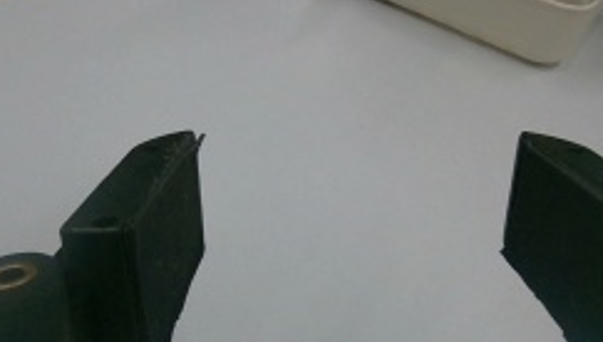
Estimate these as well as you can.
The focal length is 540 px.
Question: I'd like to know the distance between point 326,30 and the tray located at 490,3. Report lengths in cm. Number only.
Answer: 11.4

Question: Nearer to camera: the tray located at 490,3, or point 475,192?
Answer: point 475,192

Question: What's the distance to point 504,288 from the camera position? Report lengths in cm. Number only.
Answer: 23.9

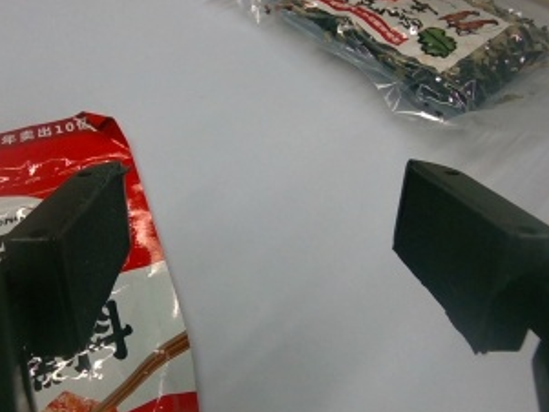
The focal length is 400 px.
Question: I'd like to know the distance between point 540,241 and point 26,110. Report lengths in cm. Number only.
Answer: 25.2

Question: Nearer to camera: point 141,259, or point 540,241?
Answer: point 540,241

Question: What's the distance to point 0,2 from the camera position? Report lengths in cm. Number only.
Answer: 27.9

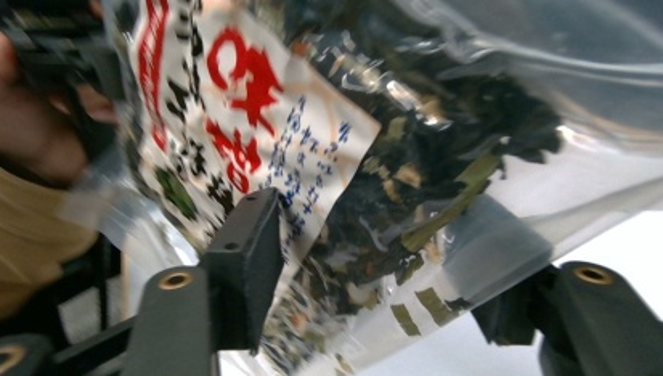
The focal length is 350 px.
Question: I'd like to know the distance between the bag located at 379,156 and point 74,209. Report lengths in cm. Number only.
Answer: 29.7

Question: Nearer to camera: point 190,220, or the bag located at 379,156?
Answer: bag located at 379,156

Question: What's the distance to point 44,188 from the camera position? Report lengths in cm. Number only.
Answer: 26.6

